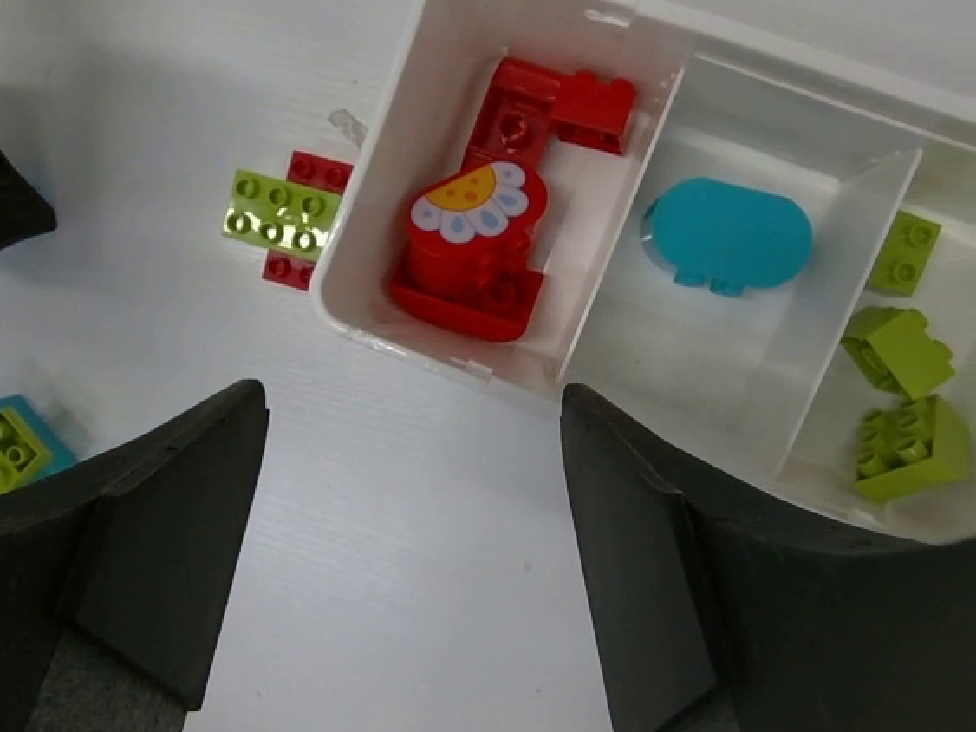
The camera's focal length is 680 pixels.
Q: For a vector drawn from the green brick at [7, 455] to the yellow-green lego at [279, 215] in image coordinates, does its horizontal component point left or right?
A: right
Q: Which vertical edge of the frame is not the closest one to the yellow-green lego at [279, 215], right or left?
A: right
Q: Treating the picture as a map oriented with north at the top, which is further south: the green brick at [7, 455] or the yellow-green lego at [279, 215]?
A: the green brick
